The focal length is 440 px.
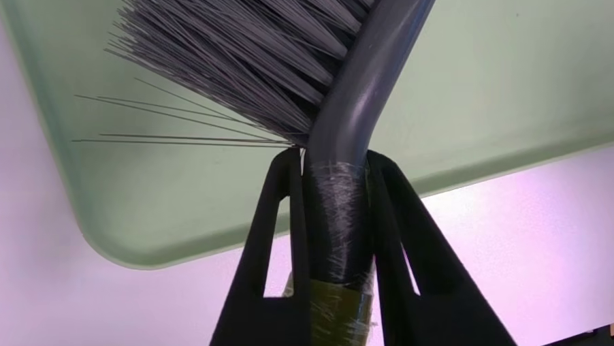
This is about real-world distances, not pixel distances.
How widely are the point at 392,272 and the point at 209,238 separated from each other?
0.18 meters

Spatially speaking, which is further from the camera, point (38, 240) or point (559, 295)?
point (559, 295)

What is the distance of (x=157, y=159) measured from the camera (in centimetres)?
23.1

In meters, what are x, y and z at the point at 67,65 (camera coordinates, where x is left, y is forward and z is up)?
(0.118, 0.212, 0.053)

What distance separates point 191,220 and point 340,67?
161 mm

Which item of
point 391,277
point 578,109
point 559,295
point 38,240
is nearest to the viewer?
point 391,277

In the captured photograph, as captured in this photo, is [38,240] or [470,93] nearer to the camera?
[38,240]

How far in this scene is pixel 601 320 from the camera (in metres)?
0.32

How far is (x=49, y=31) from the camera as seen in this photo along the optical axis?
0.680 ft

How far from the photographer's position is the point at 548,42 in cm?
26.1

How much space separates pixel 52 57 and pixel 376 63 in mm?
179

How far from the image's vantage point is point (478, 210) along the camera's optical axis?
0.28 metres

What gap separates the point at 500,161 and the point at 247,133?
15.6 cm

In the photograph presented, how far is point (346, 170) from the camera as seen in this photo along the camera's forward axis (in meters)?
0.10

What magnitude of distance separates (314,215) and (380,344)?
20.2 centimetres

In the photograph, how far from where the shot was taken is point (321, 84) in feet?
0.36

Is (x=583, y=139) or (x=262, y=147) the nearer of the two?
(x=262, y=147)

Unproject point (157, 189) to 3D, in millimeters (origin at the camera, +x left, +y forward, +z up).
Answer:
(80, 234, -9)

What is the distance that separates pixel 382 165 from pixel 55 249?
20.2 cm

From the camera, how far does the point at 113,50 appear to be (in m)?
0.21

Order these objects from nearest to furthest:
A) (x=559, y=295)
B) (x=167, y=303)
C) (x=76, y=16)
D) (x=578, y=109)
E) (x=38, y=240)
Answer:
(x=76, y=16)
(x=38, y=240)
(x=167, y=303)
(x=578, y=109)
(x=559, y=295)

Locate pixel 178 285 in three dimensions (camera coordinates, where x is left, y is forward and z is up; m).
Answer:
(0.074, 0.250, -0.065)

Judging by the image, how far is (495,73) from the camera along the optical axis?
25.9cm
